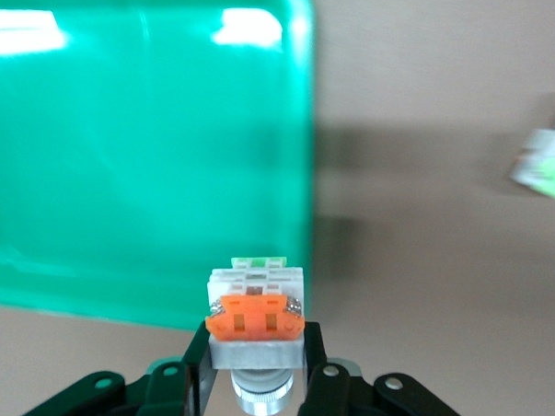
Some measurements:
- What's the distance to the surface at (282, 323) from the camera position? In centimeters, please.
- 13.1 centimeters
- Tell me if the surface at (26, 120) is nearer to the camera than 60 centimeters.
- Yes
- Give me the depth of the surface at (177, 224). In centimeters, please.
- 29.1 centimeters
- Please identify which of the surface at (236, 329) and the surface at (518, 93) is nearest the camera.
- The surface at (236, 329)
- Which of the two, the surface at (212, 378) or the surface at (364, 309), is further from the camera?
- The surface at (364, 309)
